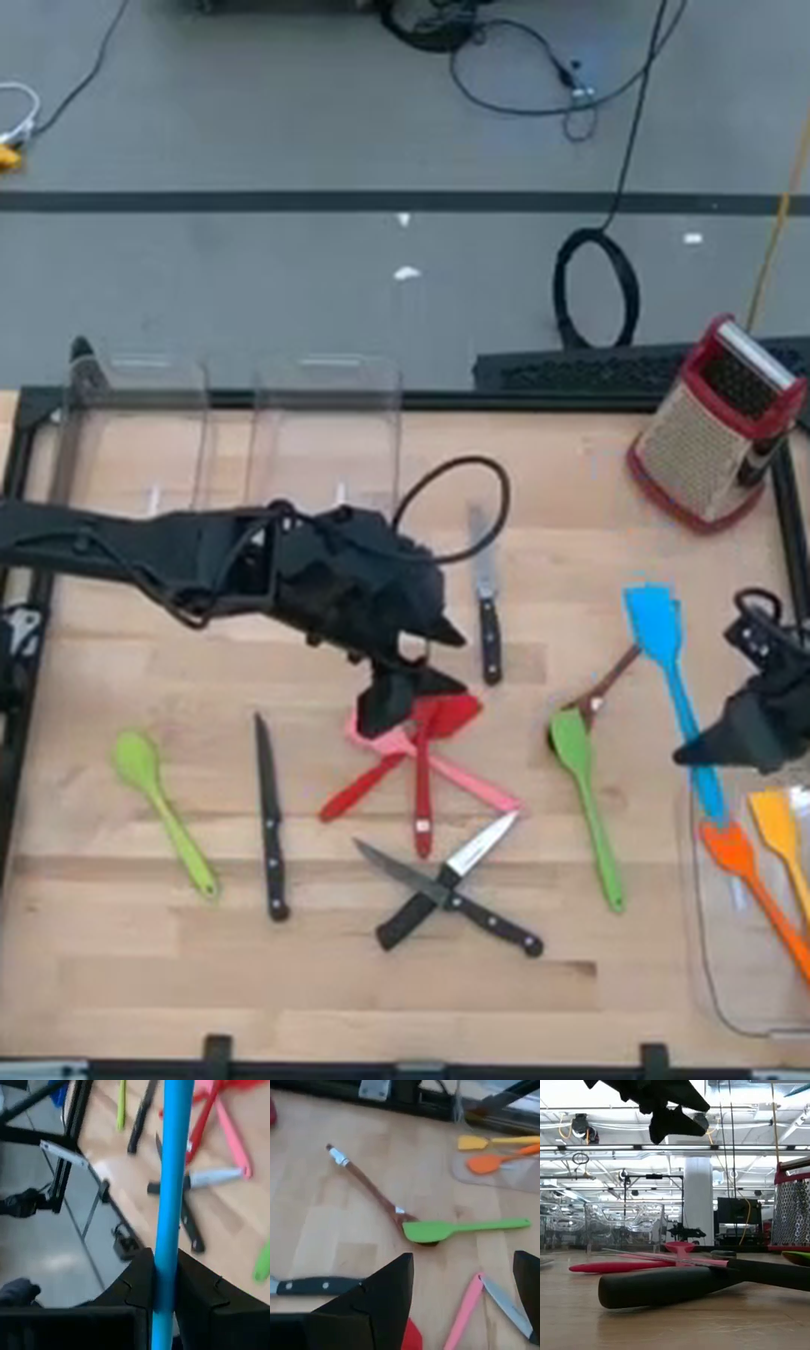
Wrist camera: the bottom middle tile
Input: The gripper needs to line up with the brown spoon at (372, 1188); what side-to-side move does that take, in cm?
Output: left by 10.5 centimetres
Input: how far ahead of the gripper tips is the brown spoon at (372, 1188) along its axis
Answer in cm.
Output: about 24.1 centimetres
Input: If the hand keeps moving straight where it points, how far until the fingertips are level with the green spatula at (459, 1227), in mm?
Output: about 221 millimetres
